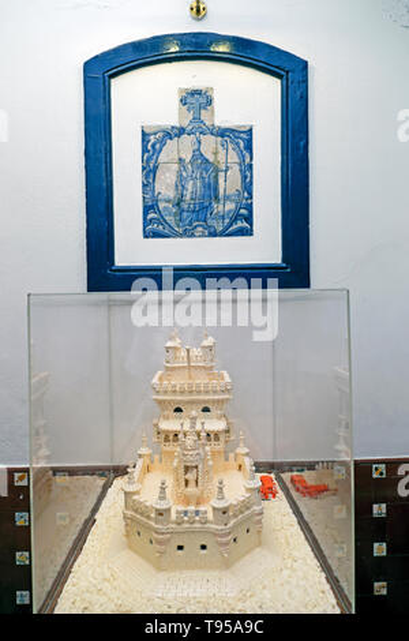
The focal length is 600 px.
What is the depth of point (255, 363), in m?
1.75
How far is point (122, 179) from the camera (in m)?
1.99
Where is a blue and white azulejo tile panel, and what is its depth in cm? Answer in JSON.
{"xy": [197, 173], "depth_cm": 199.0}
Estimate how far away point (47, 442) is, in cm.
159.8
